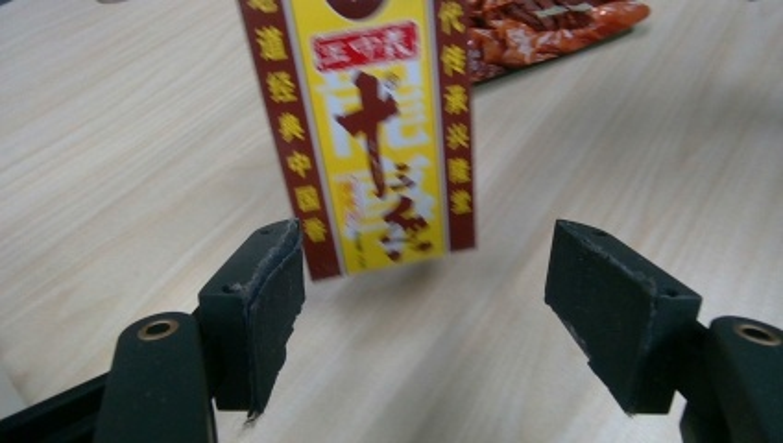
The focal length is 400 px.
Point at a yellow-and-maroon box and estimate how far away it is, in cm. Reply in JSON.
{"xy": [362, 69], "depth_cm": 11.7}
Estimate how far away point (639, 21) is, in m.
0.247
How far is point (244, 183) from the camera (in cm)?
21.0
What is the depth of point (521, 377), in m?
0.145
